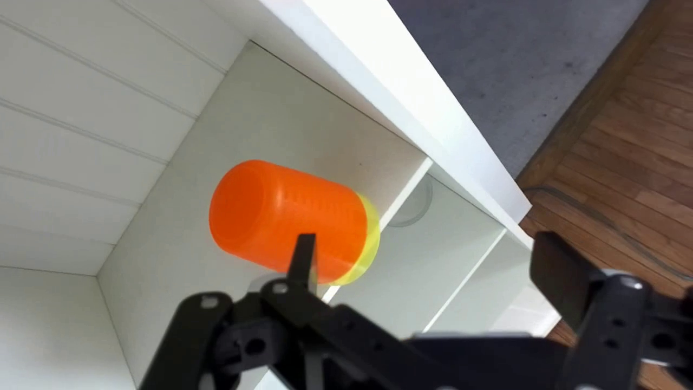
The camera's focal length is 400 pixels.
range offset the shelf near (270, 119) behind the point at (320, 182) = 138 mm
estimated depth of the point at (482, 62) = 2141 mm
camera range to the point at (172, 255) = 431 mm
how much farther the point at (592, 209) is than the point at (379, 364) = 1492 mm
